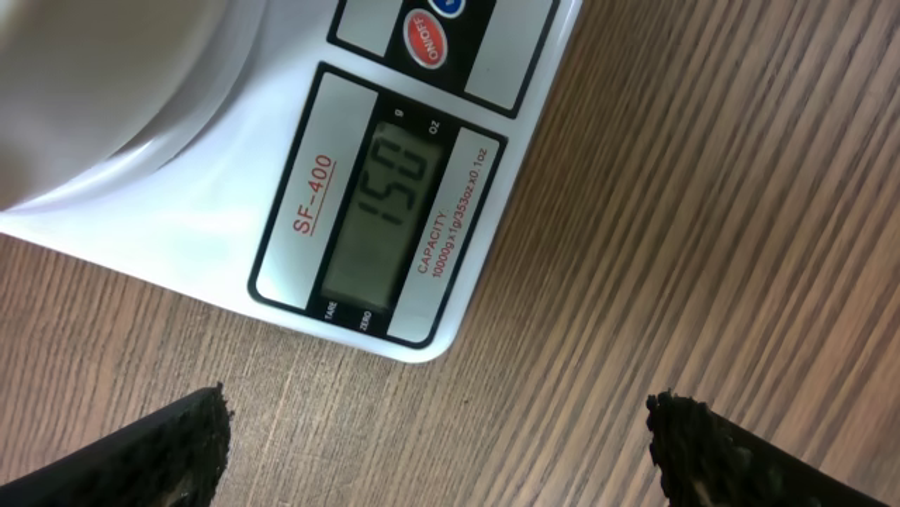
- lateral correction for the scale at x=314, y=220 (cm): 4 to the left
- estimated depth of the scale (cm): 13
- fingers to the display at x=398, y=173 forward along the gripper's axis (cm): 5
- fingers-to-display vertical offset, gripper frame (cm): 4 up
